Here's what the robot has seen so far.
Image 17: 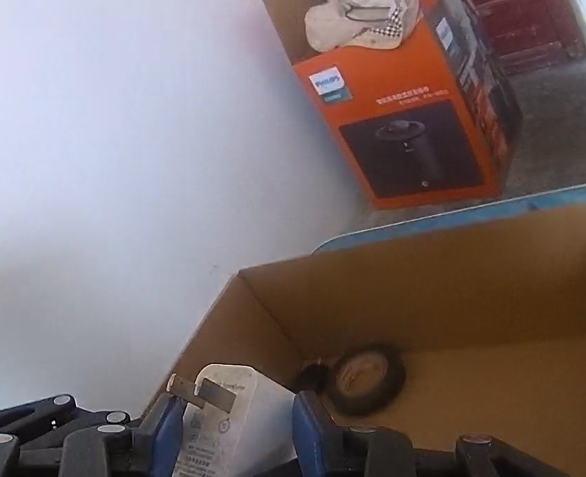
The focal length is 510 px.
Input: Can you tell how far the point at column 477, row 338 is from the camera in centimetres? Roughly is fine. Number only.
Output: 36
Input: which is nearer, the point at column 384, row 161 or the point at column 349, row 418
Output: point at column 349, row 418
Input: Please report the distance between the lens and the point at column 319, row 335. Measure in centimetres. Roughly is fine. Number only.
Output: 43
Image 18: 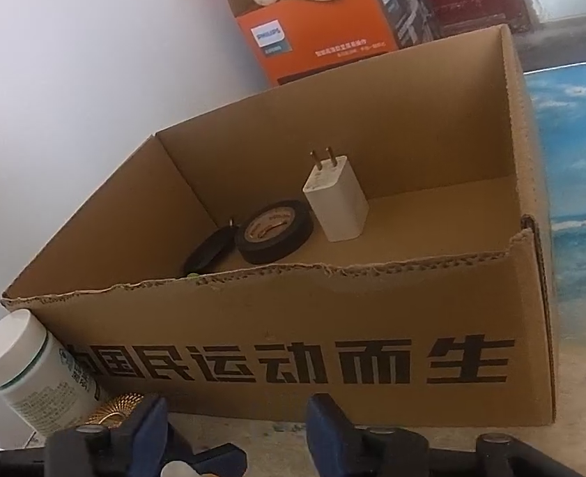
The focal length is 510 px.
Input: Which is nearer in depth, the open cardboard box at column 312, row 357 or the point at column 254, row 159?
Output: open cardboard box at column 312, row 357
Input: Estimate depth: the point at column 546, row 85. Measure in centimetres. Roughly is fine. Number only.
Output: 44
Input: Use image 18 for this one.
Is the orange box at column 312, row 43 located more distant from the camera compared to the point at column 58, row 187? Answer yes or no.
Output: yes
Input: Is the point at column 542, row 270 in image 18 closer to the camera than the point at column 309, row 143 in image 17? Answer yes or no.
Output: yes
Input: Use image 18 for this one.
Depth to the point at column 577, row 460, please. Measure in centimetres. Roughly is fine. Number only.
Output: 18
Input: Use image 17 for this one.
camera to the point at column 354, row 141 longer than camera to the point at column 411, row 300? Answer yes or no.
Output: yes
